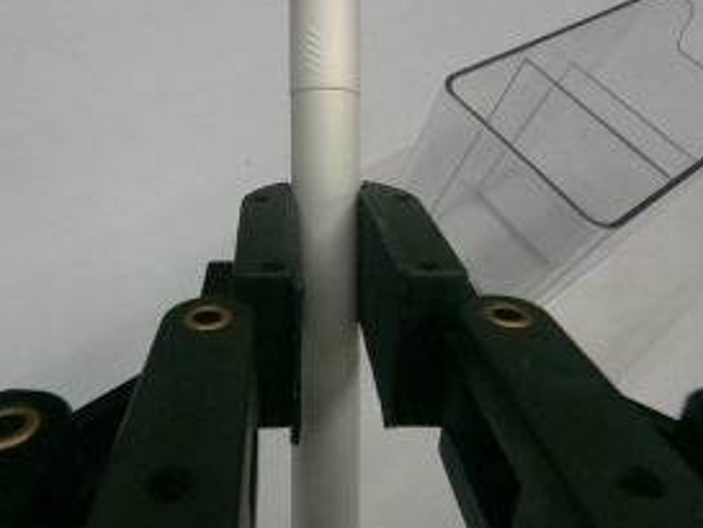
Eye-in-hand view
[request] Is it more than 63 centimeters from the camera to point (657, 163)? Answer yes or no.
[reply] no
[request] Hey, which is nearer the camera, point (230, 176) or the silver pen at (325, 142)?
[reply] the silver pen at (325, 142)
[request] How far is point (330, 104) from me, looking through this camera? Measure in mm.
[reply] about 94 millimeters
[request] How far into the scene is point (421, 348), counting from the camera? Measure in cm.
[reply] about 8.3 centimeters
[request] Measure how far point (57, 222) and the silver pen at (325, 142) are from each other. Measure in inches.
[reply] about 6.9 inches
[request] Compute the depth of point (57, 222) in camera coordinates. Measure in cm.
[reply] about 22.3 centimeters
